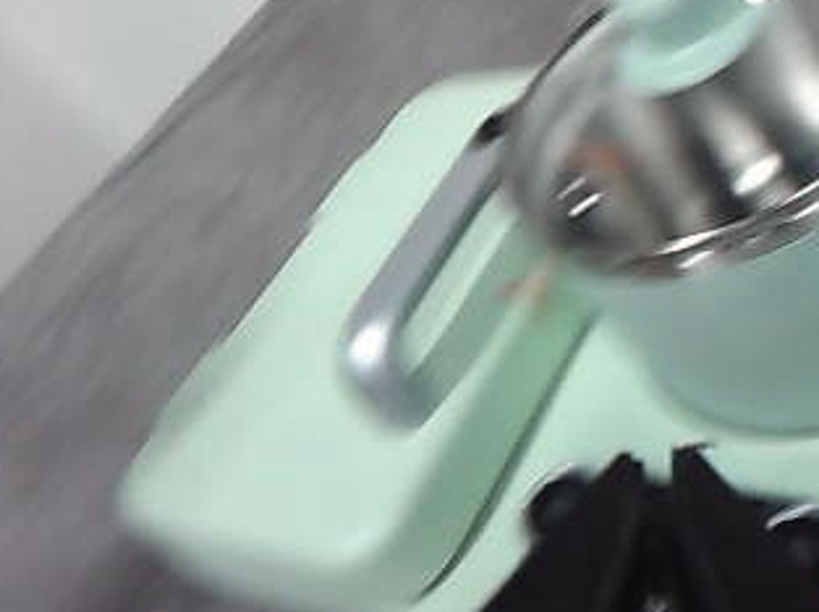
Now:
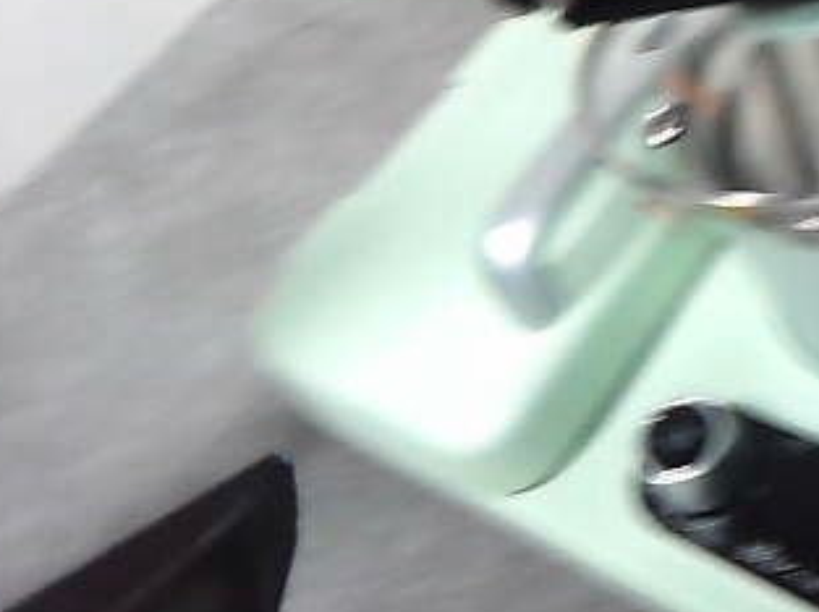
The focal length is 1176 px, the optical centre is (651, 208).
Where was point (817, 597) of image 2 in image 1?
out of view
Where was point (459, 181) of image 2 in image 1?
[322, 306]
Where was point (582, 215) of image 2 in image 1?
[444, 316]
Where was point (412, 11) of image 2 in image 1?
[280, 174]
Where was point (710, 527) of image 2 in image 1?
hidden
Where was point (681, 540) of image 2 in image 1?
hidden
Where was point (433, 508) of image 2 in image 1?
out of view
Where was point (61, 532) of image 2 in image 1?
out of view
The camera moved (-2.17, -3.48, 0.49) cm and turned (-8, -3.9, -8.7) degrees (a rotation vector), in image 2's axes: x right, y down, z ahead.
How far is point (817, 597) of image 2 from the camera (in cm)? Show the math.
Same point in image 1: out of view, so can't triangulate
Depth ≈ 34.0 cm
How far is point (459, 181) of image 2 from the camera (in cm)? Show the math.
Same point in image 1: (322, 306)
Lens distortion: small
Without the rotation = (322, 306) rotated by (8, 3.9, 8.7) degrees = (408, 98)
Disparity in y = 98 - 181 = -83 px
Pixels from centre = 98 - 208 = -110 px
Depth = (focal length × move down - pixels from centre × move ahead) / disparity = (1176 × (-3.48) - (-110) × 0.49) / (-83) = (-4092.48 - (-53.9)) / (-83) = -4038.58 / (-83) = 48.7 cm
